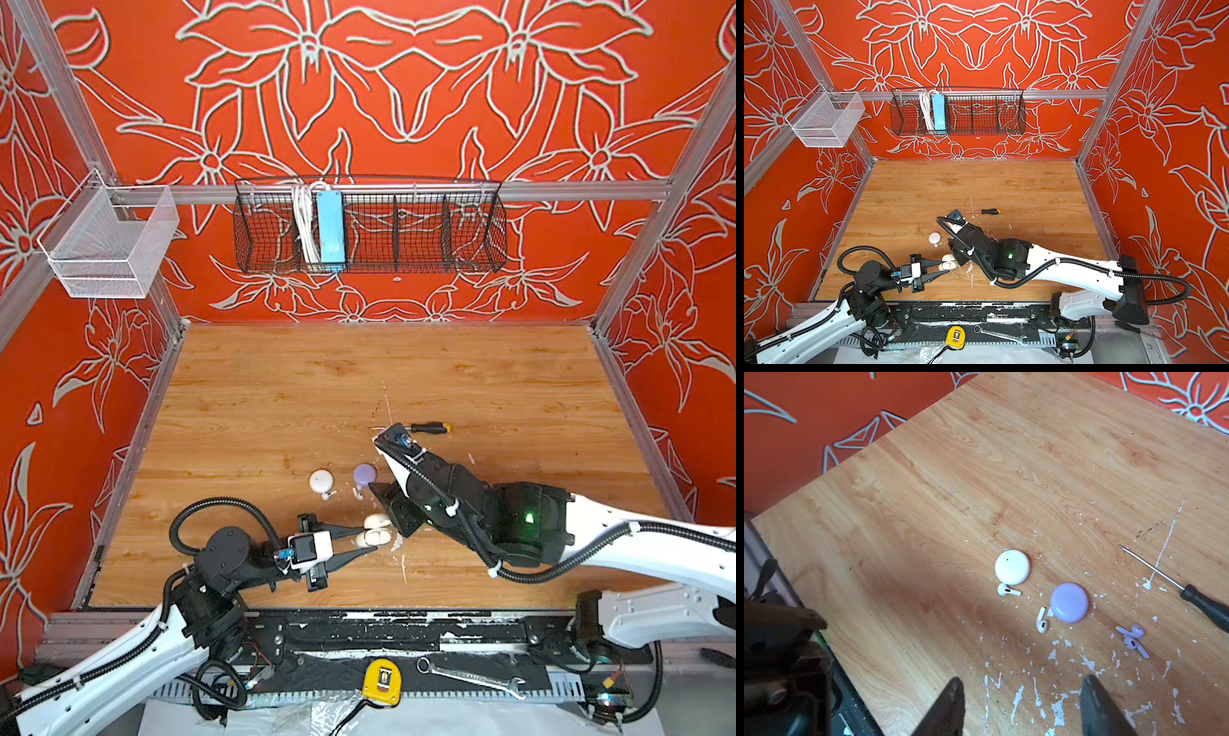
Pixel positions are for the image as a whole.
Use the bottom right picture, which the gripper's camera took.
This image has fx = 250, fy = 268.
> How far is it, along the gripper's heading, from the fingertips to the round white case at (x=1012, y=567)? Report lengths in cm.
The round white case at (x=1012, y=567) is 24.5 cm ahead.
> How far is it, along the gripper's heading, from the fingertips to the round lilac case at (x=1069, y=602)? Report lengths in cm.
The round lilac case at (x=1069, y=602) is 20.1 cm ahead.
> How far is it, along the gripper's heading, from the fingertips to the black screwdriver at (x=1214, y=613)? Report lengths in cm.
The black screwdriver at (x=1214, y=613) is 18.5 cm ahead.
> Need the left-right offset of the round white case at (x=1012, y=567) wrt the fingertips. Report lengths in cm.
Maybe 1.2 cm left.
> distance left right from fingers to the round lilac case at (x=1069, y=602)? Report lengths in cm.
My estimate is 6.3 cm right.
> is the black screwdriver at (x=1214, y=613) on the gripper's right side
yes
